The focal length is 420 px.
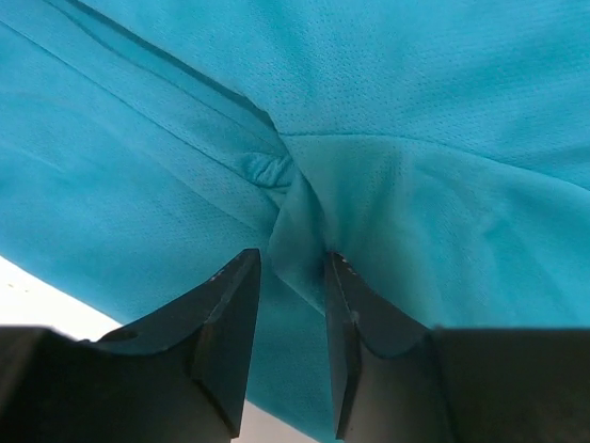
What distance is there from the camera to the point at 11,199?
163 mm

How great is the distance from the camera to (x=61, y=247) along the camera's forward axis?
16.3cm

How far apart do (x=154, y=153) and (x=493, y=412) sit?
14.0 cm

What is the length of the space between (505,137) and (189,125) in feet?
0.343

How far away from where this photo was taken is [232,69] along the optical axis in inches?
5.22

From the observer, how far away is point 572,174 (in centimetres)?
13.3

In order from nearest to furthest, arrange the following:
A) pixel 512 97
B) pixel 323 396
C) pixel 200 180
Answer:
pixel 512 97 < pixel 200 180 < pixel 323 396

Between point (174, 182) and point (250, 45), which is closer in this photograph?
point (250, 45)

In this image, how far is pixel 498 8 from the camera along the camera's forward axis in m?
0.121

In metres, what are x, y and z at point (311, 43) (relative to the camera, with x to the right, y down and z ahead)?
(0.005, -0.055, 0.129)

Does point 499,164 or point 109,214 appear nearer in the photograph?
point 499,164

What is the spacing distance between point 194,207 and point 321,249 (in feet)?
0.159

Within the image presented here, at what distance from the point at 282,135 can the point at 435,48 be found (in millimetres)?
54

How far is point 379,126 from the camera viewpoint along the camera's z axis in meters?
0.134

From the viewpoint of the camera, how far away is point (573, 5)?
0.117 meters

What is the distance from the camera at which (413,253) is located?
0.146 m

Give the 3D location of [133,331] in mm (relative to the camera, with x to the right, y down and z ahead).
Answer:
(-30, 21, 79)

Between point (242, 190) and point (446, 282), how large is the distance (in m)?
0.080

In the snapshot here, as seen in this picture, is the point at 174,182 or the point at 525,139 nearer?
the point at 525,139

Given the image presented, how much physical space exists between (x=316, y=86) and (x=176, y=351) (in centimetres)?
9.5

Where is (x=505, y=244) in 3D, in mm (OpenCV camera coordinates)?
(74, 8, 144)

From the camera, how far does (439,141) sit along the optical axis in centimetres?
13.4

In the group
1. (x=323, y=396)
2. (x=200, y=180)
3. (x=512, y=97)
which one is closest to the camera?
(x=512, y=97)
